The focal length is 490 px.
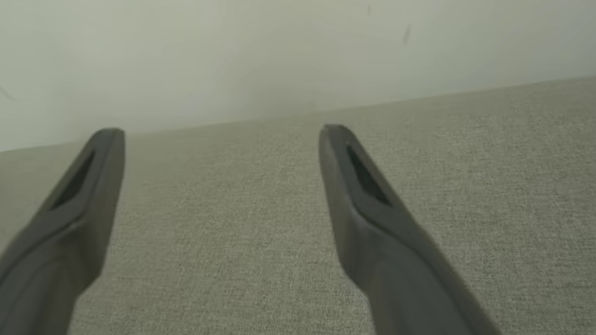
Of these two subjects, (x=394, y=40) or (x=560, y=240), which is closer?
(x=560, y=240)

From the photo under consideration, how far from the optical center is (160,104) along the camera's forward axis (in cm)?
60.2

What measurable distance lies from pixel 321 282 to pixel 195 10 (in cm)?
37.9

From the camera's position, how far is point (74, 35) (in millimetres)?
570

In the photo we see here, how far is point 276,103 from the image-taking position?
1.861ft

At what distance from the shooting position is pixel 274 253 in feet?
0.856

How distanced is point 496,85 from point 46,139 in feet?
1.936

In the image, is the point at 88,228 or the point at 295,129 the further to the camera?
the point at 295,129

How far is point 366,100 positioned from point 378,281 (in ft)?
1.545

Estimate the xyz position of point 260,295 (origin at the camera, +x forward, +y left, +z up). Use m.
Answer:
(0.241, 0.018, -0.059)

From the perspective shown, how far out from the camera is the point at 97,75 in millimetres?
597

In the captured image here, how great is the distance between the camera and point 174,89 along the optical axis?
0.585 metres

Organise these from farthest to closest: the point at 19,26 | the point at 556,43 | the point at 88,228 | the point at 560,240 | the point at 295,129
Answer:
the point at 19,26
the point at 556,43
the point at 295,129
the point at 560,240
the point at 88,228

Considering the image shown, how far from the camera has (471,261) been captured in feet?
0.758

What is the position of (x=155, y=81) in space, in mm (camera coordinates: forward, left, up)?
(584, 174, 105)

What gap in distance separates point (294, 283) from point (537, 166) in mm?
141

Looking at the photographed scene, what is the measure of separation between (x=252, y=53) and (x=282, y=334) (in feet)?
1.224

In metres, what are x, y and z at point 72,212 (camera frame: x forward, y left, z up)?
(0.081, 0.038, -0.008)

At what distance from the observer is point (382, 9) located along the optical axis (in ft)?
1.580

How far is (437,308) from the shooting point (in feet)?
0.248

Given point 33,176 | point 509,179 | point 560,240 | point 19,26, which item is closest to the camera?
point 560,240

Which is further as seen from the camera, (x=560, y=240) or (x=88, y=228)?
(x=560, y=240)

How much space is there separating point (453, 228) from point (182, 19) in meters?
0.396
